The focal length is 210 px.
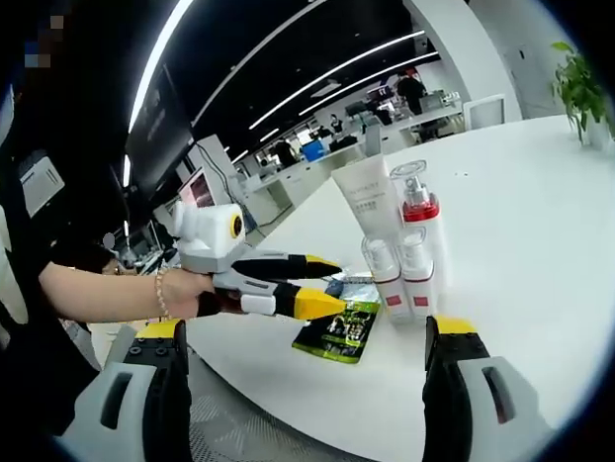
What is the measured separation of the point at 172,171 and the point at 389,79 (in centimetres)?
654.6

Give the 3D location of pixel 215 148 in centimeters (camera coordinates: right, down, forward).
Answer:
(-221.3, -197.0, 440.5)

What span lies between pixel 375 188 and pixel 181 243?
21.0cm

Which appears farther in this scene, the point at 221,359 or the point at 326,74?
the point at 326,74

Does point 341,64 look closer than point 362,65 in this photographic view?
Yes

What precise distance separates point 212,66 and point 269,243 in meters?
3.03

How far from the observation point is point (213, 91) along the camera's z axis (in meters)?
2.73

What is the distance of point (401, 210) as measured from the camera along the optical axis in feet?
0.65

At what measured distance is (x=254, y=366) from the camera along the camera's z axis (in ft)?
0.87

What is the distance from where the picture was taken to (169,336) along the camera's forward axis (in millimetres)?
74

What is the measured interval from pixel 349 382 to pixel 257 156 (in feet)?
19.27

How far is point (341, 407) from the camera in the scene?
0.526ft

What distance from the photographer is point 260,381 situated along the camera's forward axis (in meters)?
0.23

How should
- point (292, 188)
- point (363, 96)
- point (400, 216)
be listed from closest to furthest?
point (400, 216) < point (292, 188) < point (363, 96)

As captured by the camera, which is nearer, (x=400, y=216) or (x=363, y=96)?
(x=400, y=216)

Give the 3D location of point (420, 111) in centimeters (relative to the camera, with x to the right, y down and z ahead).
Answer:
(200.1, -209.8, 284.9)

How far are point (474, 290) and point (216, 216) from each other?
1.027ft

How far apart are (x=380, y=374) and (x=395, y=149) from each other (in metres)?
2.38

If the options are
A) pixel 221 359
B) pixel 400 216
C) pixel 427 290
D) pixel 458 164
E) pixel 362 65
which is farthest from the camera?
pixel 362 65

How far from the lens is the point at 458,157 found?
538 mm

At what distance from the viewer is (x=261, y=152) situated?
17.675 ft

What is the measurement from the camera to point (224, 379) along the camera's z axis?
0.850ft

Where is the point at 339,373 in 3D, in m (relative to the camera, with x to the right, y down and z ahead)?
(0.038, 0.167, 0.203)
